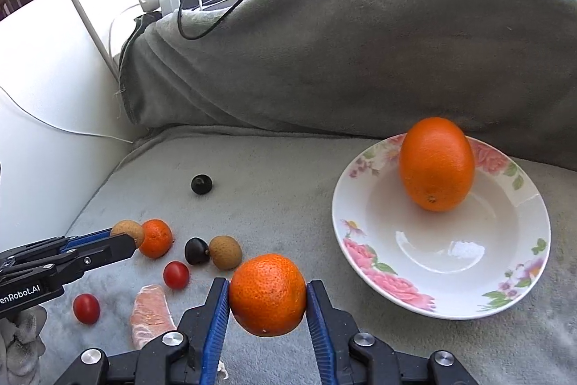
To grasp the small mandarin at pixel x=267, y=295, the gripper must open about 3.2 cm.
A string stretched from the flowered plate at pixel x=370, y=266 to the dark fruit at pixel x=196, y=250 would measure 15.0 cm.
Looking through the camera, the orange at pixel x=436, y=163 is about 16.2 cm away.
